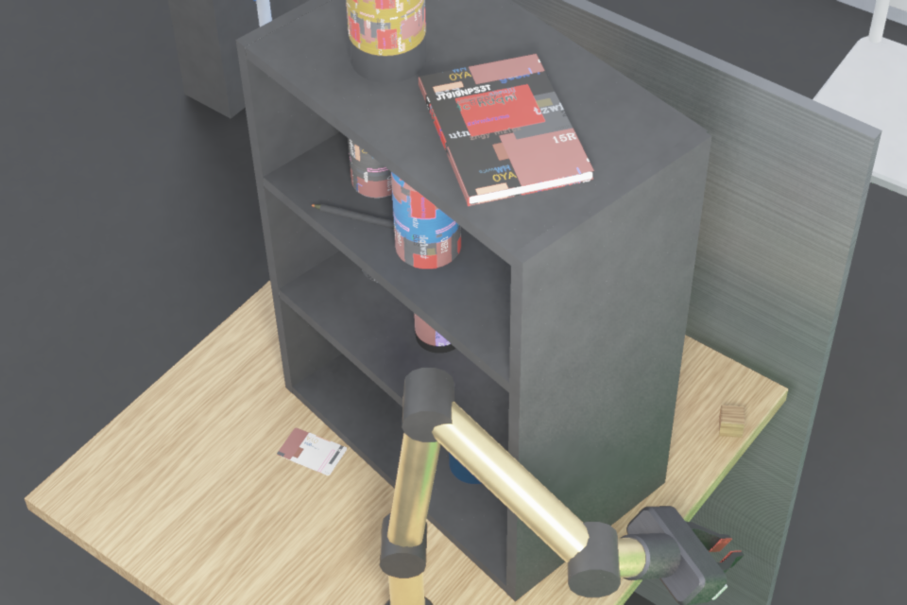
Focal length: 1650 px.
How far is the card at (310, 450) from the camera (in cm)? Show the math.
Physical size ≈ 8.4 cm
Endpoints: (285, 440), (338, 461)
Size in the image = sqrt((338 - 285)^2 + (461 - 440)^2) = 57 px
Depth = focal length * physical size / size in the image = 1650 * 8.4 / 57 = 243.2 cm
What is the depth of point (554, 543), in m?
1.764
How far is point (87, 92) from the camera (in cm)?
426.2
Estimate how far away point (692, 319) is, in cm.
259.8
